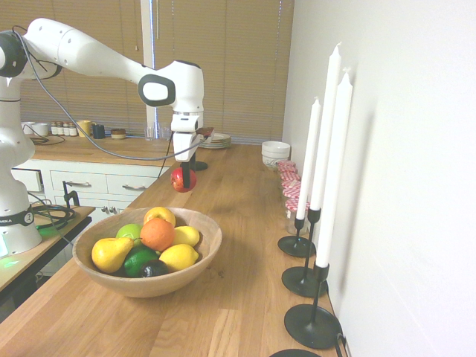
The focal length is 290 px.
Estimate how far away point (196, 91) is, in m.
0.776
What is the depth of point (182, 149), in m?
0.766
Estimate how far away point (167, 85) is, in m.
0.757
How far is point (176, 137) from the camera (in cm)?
76.2
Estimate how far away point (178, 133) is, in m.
0.766
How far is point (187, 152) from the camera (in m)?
0.767
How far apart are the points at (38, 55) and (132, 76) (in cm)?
24.0
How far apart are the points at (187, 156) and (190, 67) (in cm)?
23.0
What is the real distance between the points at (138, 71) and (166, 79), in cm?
17.1
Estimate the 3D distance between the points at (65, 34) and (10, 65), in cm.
15.9
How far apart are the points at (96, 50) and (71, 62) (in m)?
0.070
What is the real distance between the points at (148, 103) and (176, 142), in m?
0.139
